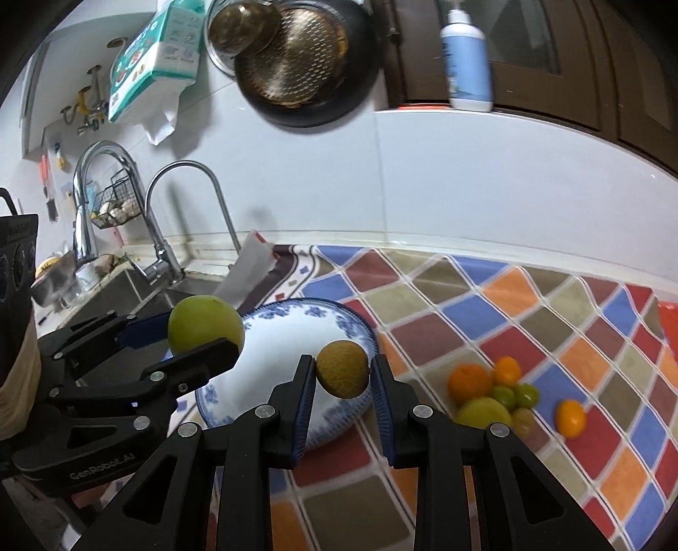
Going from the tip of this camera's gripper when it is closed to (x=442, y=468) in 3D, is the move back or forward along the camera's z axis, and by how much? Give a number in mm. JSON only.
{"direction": "back", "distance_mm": 77}

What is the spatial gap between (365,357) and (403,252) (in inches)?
11.29

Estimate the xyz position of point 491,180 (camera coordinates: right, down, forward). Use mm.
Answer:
(200, -149, 287)

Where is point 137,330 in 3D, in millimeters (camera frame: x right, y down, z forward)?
(-136, 26, 133)

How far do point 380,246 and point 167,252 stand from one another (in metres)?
0.483

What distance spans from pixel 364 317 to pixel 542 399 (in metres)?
0.242

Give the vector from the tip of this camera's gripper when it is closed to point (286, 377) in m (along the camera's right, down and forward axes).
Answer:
(-0.063, 0.058, 0.144)

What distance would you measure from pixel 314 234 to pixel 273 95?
0.246 m

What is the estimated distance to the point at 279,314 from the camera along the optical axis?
0.353 metres

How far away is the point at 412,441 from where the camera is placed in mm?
69

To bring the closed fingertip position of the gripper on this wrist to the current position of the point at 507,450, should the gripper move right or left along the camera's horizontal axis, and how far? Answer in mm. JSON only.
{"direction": "right", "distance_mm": 47}

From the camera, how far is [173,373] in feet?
0.326

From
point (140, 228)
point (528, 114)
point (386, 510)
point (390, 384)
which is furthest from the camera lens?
point (140, 228)

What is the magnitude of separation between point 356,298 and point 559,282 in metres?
0.313

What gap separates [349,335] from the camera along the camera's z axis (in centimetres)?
30.5

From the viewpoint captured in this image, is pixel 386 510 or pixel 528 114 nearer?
pixel 386 510

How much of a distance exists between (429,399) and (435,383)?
0.020m

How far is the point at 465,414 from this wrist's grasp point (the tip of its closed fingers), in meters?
0.123

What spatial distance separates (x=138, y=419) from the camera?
64mm

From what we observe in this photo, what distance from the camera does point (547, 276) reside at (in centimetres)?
29.3

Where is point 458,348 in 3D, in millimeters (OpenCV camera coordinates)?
(132, 65, 274)

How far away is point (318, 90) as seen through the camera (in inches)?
10.12

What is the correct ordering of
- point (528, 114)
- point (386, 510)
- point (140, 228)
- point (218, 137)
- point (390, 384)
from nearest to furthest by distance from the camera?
1. point (390, 384)
2. point (386, 510)
3. point (528, 114)
4. point (218, 137)
5. point (140, 228)

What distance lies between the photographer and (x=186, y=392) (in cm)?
10.3

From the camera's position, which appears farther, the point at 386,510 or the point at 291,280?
the point at 291,280

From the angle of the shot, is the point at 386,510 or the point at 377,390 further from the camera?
the point at 386,510

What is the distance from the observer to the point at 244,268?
0.408 metres
